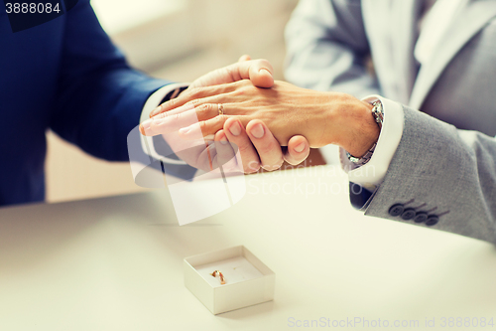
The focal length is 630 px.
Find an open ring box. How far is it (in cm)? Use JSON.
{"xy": [235, 276], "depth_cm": 48.4}
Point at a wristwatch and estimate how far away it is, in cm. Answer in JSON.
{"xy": [371, 150], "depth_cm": 56.1}
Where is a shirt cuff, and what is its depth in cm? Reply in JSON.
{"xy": [381, 149], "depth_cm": 52.3}
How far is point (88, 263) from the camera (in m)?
0.517
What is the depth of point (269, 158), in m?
0.555
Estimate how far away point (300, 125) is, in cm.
55.5
